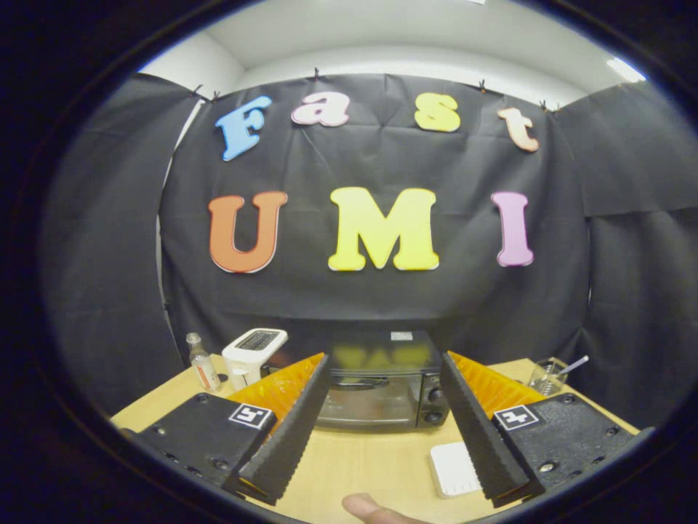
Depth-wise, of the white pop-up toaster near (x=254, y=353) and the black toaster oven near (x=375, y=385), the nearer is the black toaster oven.
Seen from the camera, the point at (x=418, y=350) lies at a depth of 16.3 inches.
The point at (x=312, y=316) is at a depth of 28.1 inches.
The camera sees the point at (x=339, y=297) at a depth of 28.1 inches.
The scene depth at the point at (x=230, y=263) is 29.0 inches.
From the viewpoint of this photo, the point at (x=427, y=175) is 28.4 inches away.
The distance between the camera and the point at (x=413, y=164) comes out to 28.6 inches.
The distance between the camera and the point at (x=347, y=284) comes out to 28.2 inches.
